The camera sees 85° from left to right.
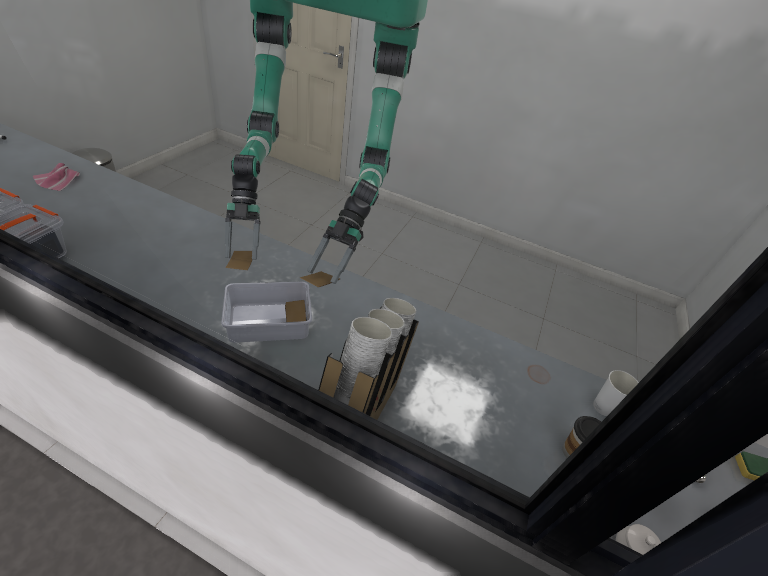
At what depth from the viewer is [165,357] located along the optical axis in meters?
0.814

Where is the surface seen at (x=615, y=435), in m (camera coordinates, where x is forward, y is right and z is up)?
(0.470, 0.260, -0.165)

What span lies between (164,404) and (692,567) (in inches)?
37.20

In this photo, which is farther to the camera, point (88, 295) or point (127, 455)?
point (127, 455)

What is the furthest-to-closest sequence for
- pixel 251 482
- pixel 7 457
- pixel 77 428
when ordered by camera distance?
pixel 7 457 > pixel 77 428 > pixel 251 482

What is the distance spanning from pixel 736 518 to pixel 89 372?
122.8cm

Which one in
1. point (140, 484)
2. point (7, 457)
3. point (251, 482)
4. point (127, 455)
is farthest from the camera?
point (7, 457)

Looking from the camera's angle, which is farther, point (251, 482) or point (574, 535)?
point (251, 482)

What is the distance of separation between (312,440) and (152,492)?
1.211 meters

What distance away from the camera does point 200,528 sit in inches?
61.53

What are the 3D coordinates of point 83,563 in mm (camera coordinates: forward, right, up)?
(1512, -1085, -995)

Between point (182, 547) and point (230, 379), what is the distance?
125.3cm

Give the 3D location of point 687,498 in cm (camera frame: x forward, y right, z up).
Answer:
(108.6, 78.7, -54.6)

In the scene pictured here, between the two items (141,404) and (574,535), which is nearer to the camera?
(574,535)

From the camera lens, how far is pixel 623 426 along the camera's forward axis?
45.9 centimetres

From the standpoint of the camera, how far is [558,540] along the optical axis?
59.5 cm

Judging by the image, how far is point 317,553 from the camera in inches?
43.02

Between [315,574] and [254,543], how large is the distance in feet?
0.776

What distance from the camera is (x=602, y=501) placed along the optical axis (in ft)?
1.652

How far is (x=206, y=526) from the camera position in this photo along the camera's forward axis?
149.6 cm

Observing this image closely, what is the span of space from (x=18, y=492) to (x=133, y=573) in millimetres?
595

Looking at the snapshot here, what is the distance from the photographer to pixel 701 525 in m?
0.395

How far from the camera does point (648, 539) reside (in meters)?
0.905
